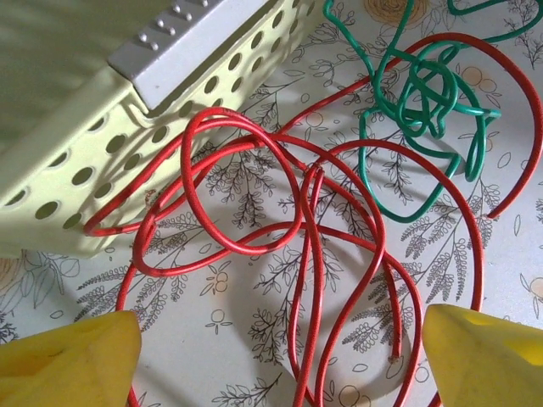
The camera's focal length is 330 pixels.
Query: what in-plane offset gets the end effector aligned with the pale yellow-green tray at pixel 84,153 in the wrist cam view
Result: 2.2 inches to the left, 1.7 inches up
